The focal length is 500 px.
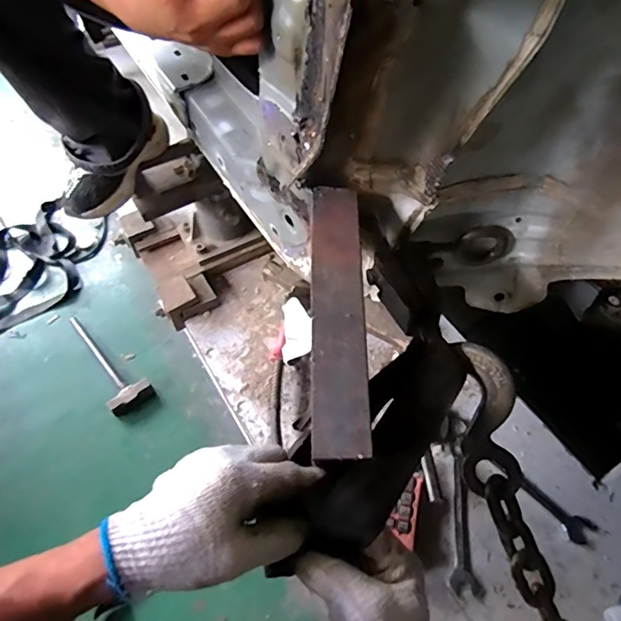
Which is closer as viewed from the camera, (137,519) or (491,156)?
(137,519)

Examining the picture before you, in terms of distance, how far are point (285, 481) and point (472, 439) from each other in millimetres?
215

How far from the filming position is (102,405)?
1568 mm

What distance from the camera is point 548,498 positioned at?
0.855 m

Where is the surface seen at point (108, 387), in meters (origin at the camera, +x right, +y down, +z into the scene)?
(-0.641, 0.248, 1.616)

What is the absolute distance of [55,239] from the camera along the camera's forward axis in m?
2.093

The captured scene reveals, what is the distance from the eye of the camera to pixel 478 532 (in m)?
0.825

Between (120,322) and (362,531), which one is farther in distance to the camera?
(120,322)

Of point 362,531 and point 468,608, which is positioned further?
point 468,608

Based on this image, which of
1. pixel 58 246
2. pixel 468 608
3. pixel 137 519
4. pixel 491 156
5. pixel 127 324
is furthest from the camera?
pixel 58 246

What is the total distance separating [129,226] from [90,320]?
76.5 cm

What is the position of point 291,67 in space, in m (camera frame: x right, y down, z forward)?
(-0.016, -0.208, 0.438)

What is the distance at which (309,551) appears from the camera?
14.28 inches

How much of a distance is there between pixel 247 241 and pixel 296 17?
837mm

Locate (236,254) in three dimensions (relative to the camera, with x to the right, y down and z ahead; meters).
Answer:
(-0.175, -0.133, 1.208)

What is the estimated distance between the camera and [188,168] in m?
1.051

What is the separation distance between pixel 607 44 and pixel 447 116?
13.1 cm

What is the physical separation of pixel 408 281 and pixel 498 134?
0.564 ft

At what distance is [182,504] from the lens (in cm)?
32.9

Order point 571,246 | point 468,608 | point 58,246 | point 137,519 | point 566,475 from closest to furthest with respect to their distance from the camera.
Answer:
point 137,519 → point 571,246 → point 468,608 → point 566,475 → point 58,246

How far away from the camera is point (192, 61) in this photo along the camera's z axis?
91.9cm

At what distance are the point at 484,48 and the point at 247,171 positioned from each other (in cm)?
42.8

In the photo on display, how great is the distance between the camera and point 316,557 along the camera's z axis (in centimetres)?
35.7
